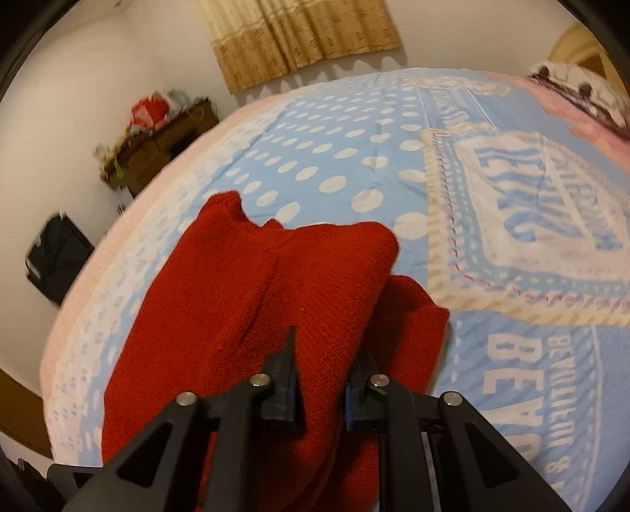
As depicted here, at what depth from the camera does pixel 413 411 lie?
0.060 meters

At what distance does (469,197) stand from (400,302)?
0.137 meters

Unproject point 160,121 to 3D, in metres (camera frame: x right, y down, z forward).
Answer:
(-1.497, -1.430, 1.614)

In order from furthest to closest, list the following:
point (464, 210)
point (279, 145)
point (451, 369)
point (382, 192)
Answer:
point (279, 145) → point (382, 192) → point (464, 210) → point (451, 369)

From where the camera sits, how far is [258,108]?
2.736ft

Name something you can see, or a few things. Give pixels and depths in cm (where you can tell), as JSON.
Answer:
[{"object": "bedspread", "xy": [393, 157], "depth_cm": 25.5}, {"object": "black bag", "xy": [54, 256]}, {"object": "cluttered wooden cabinet", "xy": [157, 138], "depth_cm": 144.7}]

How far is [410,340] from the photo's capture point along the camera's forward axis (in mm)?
120

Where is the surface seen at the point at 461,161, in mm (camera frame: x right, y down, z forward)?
(163, -123, 217)

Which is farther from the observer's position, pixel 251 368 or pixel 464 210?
pixel 464 210

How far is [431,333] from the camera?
120 millimetres

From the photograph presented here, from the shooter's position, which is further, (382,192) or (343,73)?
(343,73)

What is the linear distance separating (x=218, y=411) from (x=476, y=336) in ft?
0.454

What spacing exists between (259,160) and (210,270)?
30.6cm

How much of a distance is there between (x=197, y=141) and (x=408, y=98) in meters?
0.882

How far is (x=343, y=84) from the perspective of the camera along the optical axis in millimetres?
706

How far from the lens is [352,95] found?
0.528 metres

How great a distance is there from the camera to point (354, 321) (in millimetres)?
96

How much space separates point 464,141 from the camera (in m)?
0.241
